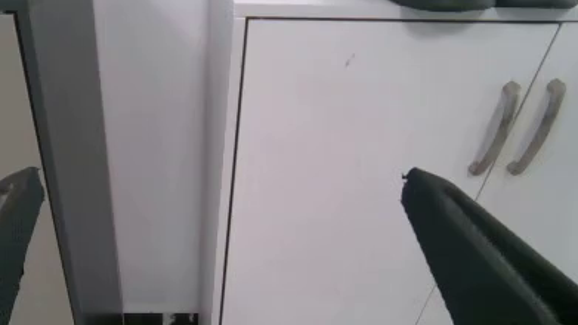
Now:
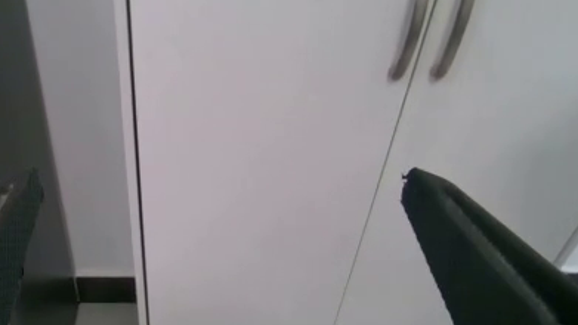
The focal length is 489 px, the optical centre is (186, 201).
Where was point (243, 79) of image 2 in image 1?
[337, 173]
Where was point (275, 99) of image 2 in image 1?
[364, 190]
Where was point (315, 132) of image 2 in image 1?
[396, 216]
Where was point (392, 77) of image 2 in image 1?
[473, 172]
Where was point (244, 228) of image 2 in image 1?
[319, 295]
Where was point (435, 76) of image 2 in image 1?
[512, 172]
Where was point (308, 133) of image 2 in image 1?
[389, 217]
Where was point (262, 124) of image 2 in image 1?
[348, 210]
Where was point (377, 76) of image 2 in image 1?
[459, 171]
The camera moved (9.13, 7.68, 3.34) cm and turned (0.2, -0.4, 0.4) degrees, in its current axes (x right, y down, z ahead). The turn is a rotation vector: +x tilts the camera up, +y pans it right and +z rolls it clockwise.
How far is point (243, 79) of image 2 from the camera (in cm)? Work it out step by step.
In image 1: (337, 173)
Lens distortion: small
With the camera's turn undone = (337, 173) rotated by (-0.2, 0.4, -0.4) degrees = (341, 174)
Shift in x = 341 − 243 = 98 px
Pixels from centre = 341 − 186 = 155 px
Depth = (focal length × move right − pixels from centre × move ahead) / shift = (489 × 9.13 − 155 × 3.34) / 98 = (4464.57 − 517.7) / 98 = 3946.87 / 98 = 40.3 cm
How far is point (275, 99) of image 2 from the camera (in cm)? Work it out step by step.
In image 1: (364, 190)
Lens distortion: small
With the camera's turn undone = (364, 190) rotated by (-0.2, 0.4, -0.4) degrees = (368, 190)
Shift in x = 368 − 275 = 93 px
Pixels from centre = 368 − 186 = 182 px
Depth = (focal length × move right − pixels from centre × move ahead) / shift = (489 × 9.13 − 182 × 3.34) / 93 = (4464.57 − 607.88) / 93 = 3856.69 / 93 = 41.5 cm
